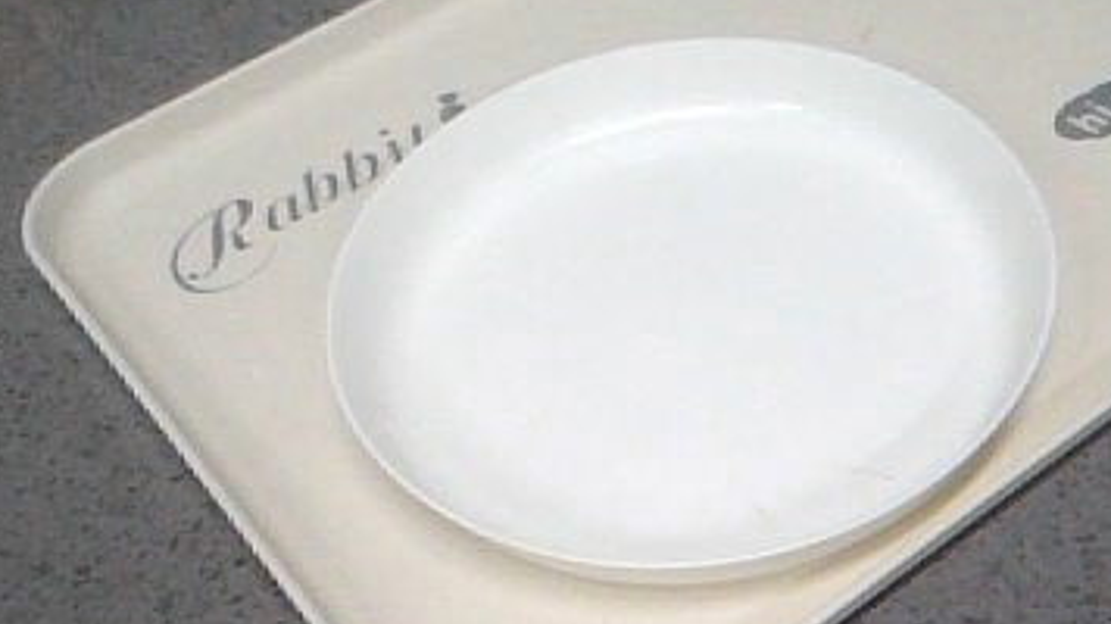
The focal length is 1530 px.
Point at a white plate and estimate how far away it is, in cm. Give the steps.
Position in the image: (697, 301)
Opposite edges: (332, 310), (1053, 310)
Apparent size = 1053 − 332 = 721 px
Actual size ≈ 18.1 cm
Depth = focal length × actual size / apparent size = 1530 × 18.1 / 721 = 38.4 cm
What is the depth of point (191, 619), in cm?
35.9
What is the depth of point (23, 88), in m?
0.489
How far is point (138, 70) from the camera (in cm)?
48.9
